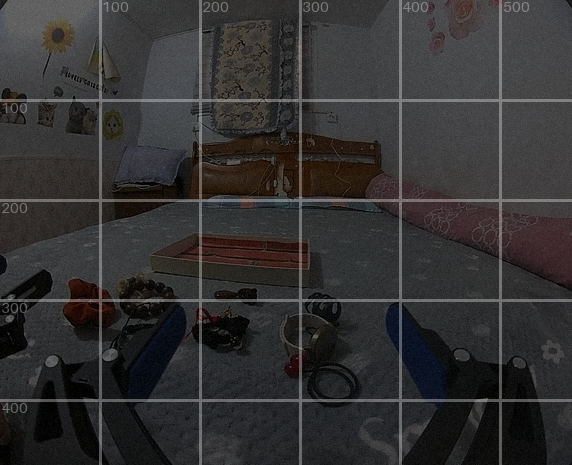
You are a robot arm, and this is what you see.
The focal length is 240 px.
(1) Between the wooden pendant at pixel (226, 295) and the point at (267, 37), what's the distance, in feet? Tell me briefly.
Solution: ~8.5 ft
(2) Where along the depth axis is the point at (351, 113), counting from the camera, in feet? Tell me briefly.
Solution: The depth is 6.9 ft.
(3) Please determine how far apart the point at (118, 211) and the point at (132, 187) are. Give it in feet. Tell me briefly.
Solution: Around 1.0 ft, point to point.
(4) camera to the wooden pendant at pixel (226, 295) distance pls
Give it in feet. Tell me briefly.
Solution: Depth: 1.2 ft.
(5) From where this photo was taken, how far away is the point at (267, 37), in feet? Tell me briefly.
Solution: Depth: 6.2 ft.
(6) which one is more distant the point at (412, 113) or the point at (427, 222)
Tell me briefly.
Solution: The more distant is the point at (412, 113).
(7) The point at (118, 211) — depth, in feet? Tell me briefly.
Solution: The depth is 6.2 ft.
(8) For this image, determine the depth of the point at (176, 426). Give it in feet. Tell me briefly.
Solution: Roughly 0.4 ft from the viewpoint.
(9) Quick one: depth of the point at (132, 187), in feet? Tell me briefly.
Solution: Depth: 6.0 ft.
